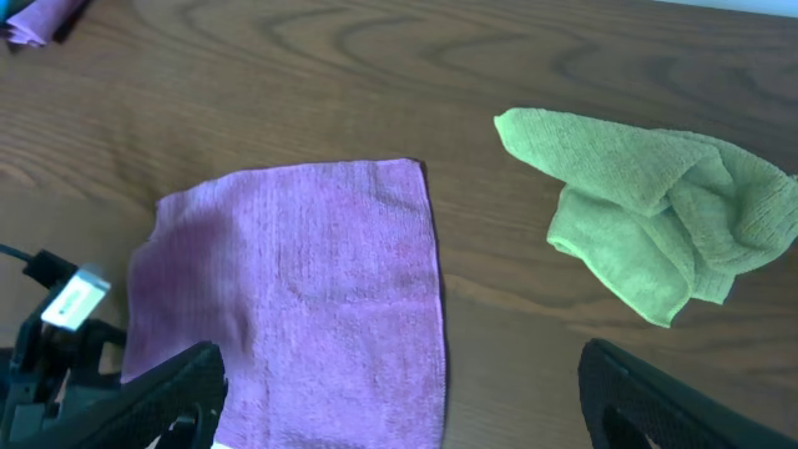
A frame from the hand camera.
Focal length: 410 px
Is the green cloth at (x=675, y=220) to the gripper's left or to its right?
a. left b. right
b
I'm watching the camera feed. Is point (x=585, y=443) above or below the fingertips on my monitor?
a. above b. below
b
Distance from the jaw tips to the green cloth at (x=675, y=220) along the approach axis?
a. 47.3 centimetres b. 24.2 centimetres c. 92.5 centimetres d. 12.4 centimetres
b
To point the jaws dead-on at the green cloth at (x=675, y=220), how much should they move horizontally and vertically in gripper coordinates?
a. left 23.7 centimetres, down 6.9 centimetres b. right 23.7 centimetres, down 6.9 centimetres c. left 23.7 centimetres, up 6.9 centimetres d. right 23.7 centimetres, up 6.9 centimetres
b
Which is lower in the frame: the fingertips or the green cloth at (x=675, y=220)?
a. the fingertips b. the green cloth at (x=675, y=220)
a
